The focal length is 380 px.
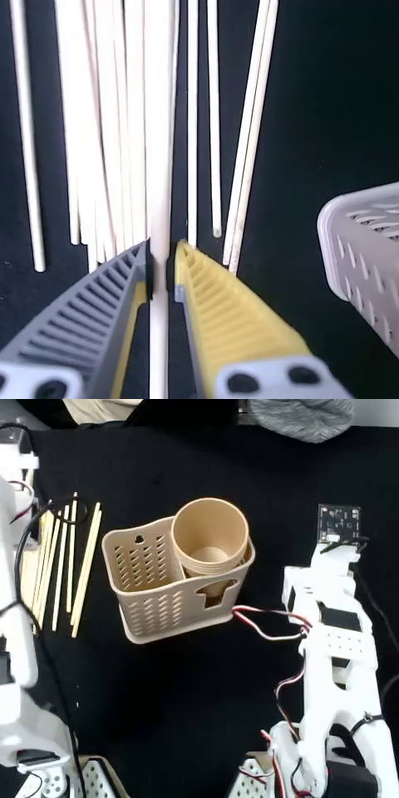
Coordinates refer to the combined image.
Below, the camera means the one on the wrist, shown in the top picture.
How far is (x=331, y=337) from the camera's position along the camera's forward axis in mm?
271

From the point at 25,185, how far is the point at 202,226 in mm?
120

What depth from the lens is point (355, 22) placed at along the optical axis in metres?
0.224

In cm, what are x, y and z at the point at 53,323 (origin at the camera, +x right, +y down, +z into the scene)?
(-3.5, 3.0, 9.0)

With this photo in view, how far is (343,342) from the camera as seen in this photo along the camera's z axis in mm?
272

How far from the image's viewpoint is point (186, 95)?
0.753 ft

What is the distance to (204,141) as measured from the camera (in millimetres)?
237

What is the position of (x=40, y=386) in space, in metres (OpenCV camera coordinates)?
(-0.029, 0.034, 0.068)

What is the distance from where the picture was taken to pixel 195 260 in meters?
0.125

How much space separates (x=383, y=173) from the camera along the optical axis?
0.245 m

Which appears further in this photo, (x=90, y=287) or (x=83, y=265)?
(x=83, y=265)

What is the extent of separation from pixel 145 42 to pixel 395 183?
0.176 metres

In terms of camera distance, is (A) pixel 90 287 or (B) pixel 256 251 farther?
(B) pixel 256 251

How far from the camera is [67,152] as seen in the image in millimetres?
239

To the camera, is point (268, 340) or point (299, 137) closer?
point (268, 340)

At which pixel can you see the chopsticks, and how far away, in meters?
[126, 124], 0.233 meters

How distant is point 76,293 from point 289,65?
186 mm

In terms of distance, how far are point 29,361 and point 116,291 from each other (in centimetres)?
3.0
